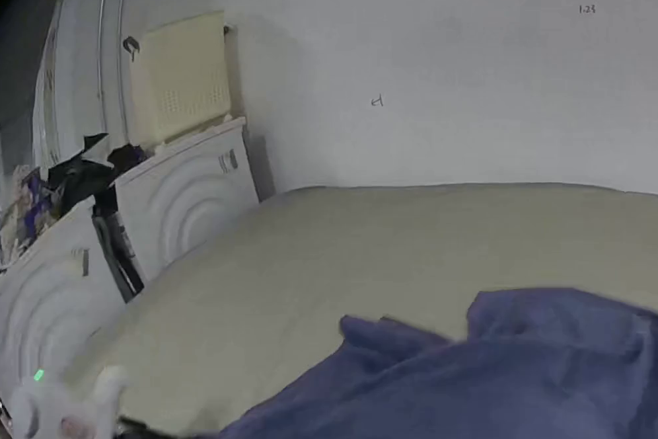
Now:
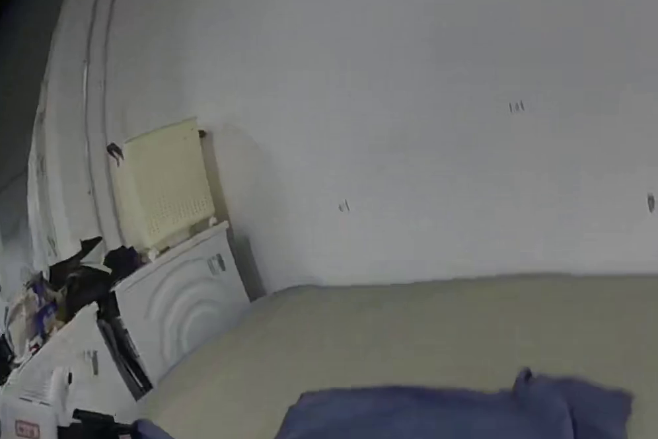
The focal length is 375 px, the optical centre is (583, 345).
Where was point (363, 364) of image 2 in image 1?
[389, 254]
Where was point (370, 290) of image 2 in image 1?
[395, 191]
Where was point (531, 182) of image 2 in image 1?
[590, 90]
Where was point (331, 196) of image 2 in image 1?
[361, 92]
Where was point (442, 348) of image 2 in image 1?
[486, 242]
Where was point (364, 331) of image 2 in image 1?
[389, 225]
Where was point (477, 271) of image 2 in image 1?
[516, 179]
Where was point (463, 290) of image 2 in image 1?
[503, 194]
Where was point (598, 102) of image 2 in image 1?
out of view
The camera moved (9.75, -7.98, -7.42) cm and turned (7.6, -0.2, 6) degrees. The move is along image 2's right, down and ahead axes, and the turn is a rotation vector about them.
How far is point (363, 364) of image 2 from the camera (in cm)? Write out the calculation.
Same point in image 1: (389, 254)
Lens distortion: too large to triangulate
Depth ≈ 66.5 cm
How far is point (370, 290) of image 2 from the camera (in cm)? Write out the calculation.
Same point in image 1: (395, 191)
Lens distortion: too large to triangulate
Depth ≈ 103.5 cm
